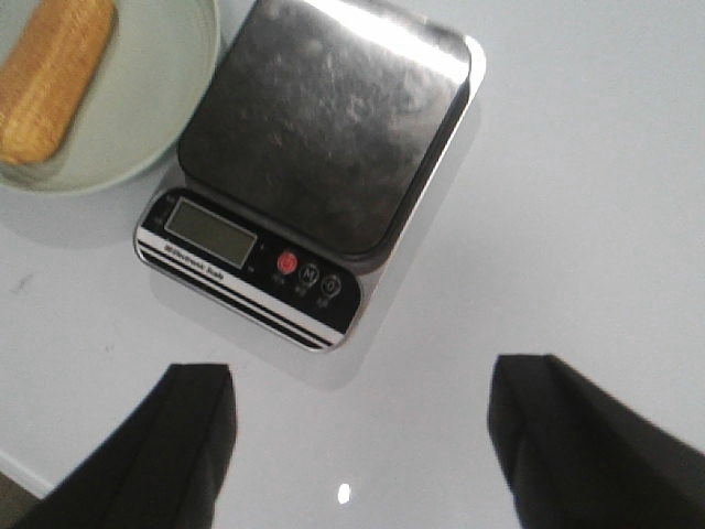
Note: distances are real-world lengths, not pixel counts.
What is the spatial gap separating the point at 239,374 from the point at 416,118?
185 mm

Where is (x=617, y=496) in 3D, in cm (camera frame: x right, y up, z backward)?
(3.9, -3.5, -7.9)

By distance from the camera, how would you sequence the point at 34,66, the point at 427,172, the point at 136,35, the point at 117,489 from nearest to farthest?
1. the point at 117,489
2. the point at 427,172
3. the point at 34,66
4. the point at 136,35

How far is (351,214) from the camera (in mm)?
304

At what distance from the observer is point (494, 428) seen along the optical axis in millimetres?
115

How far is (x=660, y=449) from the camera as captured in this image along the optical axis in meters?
0.081

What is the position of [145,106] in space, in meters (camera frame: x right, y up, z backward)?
(-0.136, 0.097, -0.365)

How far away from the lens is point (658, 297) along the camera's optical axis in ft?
1.028

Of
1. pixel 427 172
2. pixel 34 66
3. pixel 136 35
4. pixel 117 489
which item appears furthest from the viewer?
pixel 136 35

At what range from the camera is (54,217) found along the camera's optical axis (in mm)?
366

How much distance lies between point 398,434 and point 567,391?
0.223 m

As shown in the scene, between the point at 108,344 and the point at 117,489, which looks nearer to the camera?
the point at 117,489

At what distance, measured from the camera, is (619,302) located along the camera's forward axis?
1.033 ft

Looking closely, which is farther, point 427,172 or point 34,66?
point 34,66

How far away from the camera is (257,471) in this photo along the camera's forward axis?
316mm

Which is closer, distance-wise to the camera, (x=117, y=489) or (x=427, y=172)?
(x=117, y=489)

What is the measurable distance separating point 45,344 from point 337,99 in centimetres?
24.0

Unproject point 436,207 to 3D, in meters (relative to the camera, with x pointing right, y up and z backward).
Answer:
(0.055, 0.027, -0.338)

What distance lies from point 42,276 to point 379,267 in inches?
8.80

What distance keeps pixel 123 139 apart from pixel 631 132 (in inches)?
12.73

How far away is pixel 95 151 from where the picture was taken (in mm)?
362

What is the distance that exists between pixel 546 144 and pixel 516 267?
3.17 inches

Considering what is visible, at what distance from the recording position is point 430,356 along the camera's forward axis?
1.047 ft
